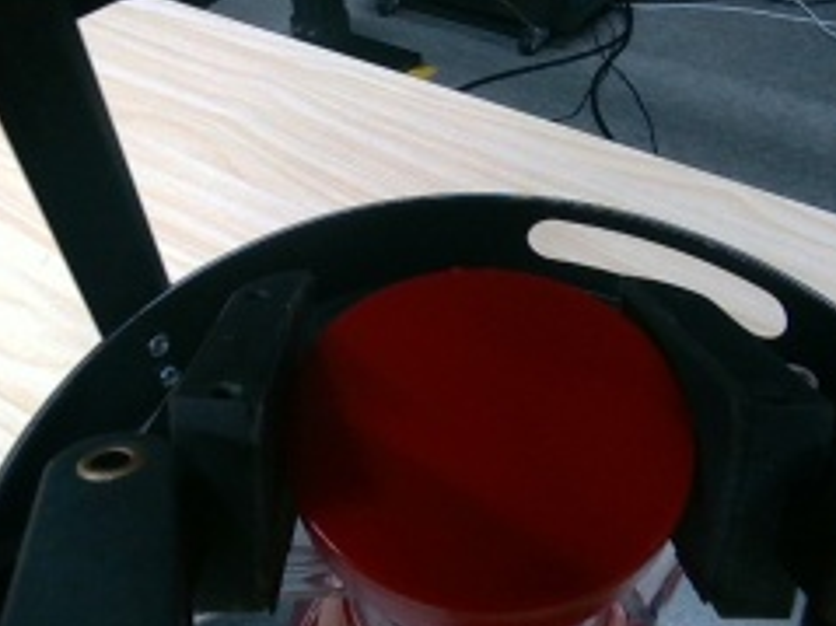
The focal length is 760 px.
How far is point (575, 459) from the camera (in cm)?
7.6
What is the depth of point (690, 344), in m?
0.083
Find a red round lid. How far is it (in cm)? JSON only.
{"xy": [494, 428], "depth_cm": 7.9}
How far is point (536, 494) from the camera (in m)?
0.073
